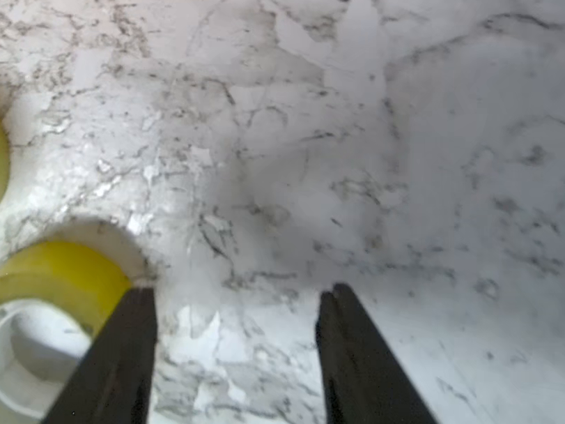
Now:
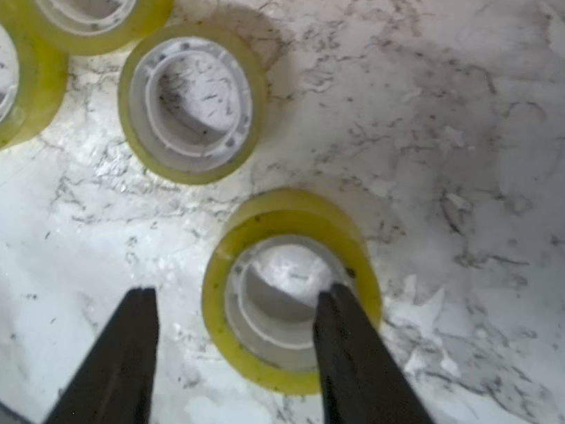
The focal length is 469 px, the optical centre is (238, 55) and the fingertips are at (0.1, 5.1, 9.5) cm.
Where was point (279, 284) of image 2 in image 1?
[53, 342]
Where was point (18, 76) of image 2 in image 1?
out of view
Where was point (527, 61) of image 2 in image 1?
[259, 65]
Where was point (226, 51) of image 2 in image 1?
out of view
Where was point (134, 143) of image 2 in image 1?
out of view
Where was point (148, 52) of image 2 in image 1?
out of view
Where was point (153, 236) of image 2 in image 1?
out of view
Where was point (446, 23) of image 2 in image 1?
[174, 38]
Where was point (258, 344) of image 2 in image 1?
[14, 420]
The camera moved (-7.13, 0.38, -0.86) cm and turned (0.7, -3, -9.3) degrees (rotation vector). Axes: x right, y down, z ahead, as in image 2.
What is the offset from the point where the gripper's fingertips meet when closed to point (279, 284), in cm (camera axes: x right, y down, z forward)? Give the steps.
In image 1: (53, 342)
Lens distortion: small
Corrected for the turn = (53, 342) rotated by (-0.7, 3, 9.3) degrees = (36, 312)
Shift in x = 36 - 279 = -243 px
Pixels from centre = 36 - 238 = -202 px
Depth = (focal length · move right - pixels from centre · move ahead) / shift = (469 · (-7.13) - (-202) · (-0.86)) / (-243) = (-3343.97 - 173.72) / (-243) = -3517.69 / (-243) = 14.5 cm
Right of the camera ≈ 1.3 cm
Down from the camera ≈ 6.6 cm
Offset = (right, down, depth) - fingertips = (1.3, 6.6, 14.5) - (0.1, 5.1, 9.5) = (1.2, 1.5, 5.0) cm
Would the fingertips close on that exact spot? no
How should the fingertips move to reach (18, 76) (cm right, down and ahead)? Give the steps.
In image 1: out of view, so can't triangulate
Estimated depth ≈ 13.9 cm
Right of the camera = (x - centre x) · depth / focal length = (18 - 238) · 13.9 / 469 = -6.5 cm
Down from the camera = (y - centre y) · depth / focal length = (76 - 55) · 13.9 / 469 = 0.6 cm
Offset = (right, down, depth) - fingertips = (-6.5, 0.6, 13.9) - (0.1, 5.1, 9.5) = (-6.6, -4.5, 4.4) cm
Would the fingertips close on that exact spot? no
